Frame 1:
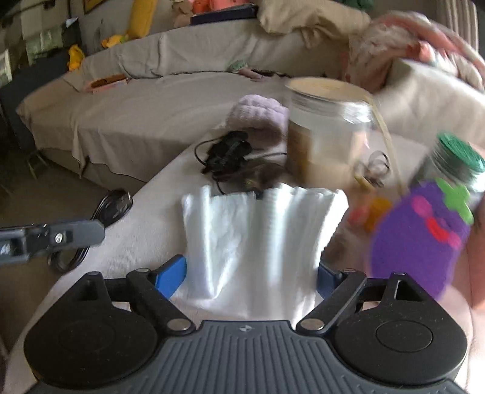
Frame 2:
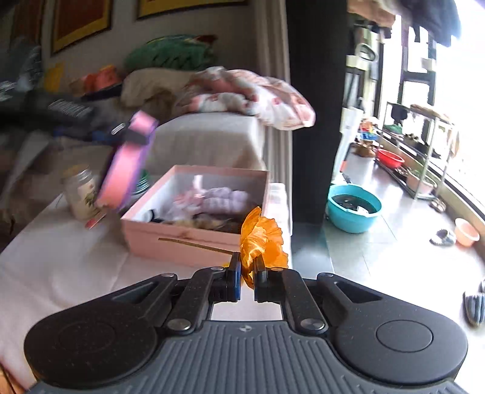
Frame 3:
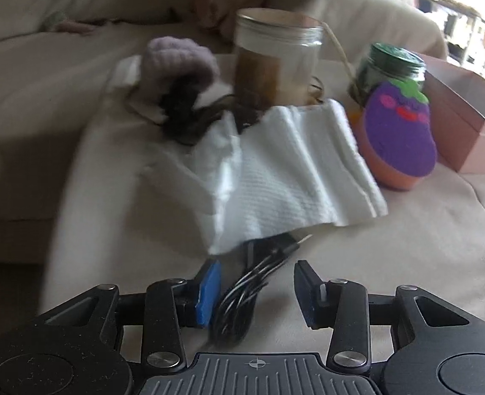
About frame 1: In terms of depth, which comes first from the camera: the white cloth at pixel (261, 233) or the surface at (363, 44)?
The white cloth at pixel (261, 233)
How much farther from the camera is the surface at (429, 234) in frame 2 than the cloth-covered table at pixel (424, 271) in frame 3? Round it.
101 centimetres
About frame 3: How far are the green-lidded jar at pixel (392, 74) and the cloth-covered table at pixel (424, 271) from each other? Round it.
Roughly 20 centimetres
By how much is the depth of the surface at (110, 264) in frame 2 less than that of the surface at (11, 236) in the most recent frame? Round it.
25 centimetres
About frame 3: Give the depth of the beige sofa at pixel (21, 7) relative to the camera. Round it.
Roughly 70 centimetres
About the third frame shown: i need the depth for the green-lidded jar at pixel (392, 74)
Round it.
Roughly 28 centimetres
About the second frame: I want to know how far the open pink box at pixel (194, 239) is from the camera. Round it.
Roughly 28 centimetres
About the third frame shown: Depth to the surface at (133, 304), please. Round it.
Roughly 9 centimetres
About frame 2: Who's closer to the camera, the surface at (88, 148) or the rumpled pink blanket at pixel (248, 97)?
The rumpled pink blanket at pixel (248, 97)
